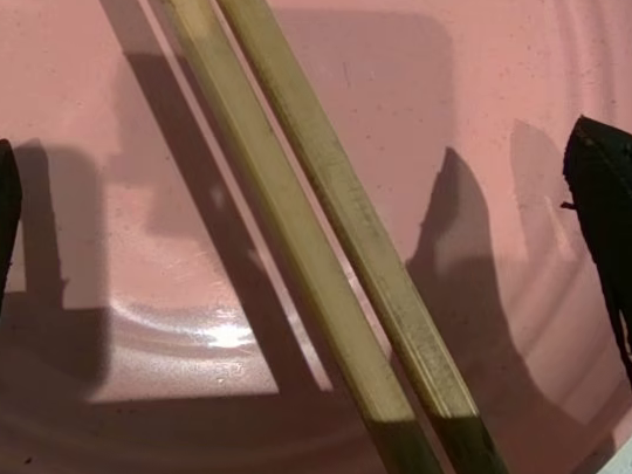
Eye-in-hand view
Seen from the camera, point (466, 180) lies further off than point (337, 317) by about 4.7 centimeters.
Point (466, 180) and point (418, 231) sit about 1.5 centimeters from each other.
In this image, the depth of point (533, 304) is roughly 15.0 centimeters.
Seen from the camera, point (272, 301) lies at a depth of 14.3 centimeters.
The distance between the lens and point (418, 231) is 15.1 centimeters.
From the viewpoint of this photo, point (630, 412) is 13.2 centimeters away.
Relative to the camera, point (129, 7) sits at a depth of 14.5 centimeters.
